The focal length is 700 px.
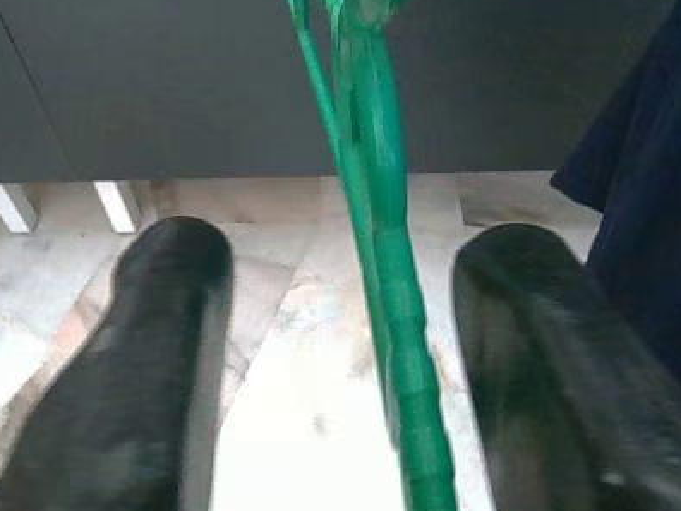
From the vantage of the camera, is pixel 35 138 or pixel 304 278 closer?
pixel 35 138

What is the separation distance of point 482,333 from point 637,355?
0.02 m

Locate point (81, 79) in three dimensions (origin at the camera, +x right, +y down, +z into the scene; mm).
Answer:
(-305, -208, 798)

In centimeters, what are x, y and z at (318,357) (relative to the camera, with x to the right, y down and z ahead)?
(-3.2, 14.3, 99.5)

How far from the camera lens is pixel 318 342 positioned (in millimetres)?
1011

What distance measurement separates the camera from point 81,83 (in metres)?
0.80

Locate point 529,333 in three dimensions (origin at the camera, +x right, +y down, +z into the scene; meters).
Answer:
(0.021, 0.009, 0.079)

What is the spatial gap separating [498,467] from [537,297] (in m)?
0.02

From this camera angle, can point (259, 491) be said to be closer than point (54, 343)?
Yes

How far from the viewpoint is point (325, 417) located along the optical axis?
0.94 m

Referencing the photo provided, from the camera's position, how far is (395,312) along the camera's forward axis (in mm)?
104

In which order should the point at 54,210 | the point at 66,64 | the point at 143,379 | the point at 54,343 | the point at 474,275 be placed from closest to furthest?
1. the point at 143,379
2. the point at 474,275
3. the point at 66,64
4. the point at 54,343
5. the point at 54,210

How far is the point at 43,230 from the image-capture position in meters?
1.18

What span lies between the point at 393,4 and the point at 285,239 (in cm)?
104.9

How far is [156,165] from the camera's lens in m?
0.91

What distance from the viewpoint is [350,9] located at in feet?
0.33

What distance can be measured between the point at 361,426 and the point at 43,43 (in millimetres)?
610

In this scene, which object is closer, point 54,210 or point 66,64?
point 66,64

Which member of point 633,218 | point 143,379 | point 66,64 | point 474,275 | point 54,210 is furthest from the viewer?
point 54,210

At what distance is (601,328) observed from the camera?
76 millimetres

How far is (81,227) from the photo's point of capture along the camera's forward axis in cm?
118.2
